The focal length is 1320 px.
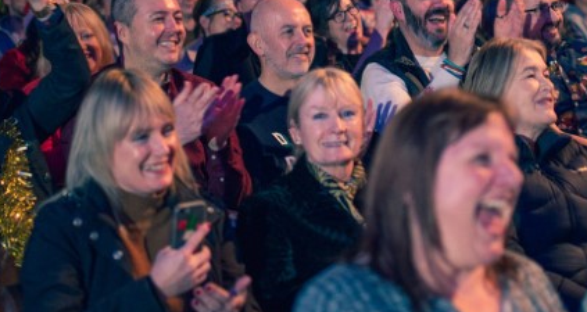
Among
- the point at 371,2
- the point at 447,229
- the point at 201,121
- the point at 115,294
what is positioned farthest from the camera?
the point at 371,2

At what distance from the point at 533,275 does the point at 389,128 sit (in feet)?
1.45

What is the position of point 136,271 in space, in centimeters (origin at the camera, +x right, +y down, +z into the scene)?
(-38, 28, 323)

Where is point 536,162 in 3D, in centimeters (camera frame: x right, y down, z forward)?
(78, 2, 424)

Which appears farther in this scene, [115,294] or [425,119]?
[115,294]

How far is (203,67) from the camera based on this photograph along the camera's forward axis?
20.9 ft

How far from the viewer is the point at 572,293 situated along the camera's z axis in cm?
408

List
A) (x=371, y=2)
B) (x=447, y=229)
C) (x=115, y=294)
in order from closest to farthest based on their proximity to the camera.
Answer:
(x=447, y=229) < (x=115, y=294) < (x=371, y=2)

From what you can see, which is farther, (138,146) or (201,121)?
(201,121)

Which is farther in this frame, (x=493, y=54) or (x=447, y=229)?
(x=493, y=54)

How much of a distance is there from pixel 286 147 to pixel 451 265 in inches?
95.7

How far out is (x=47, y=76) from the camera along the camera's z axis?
4446 mm

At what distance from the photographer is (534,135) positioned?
4314mm

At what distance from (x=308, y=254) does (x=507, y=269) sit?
3.86ft

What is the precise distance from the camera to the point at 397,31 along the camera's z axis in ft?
18.8

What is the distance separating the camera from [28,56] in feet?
19.0

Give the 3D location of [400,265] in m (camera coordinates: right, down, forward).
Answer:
(0.20, 0.21, 2.49)

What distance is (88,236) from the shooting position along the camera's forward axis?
321cm

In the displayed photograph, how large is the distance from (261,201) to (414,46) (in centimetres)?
219

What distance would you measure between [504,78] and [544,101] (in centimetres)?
16

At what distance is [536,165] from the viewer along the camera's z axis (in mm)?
4228

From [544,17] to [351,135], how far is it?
2863 millimetres

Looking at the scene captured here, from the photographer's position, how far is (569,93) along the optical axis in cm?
552
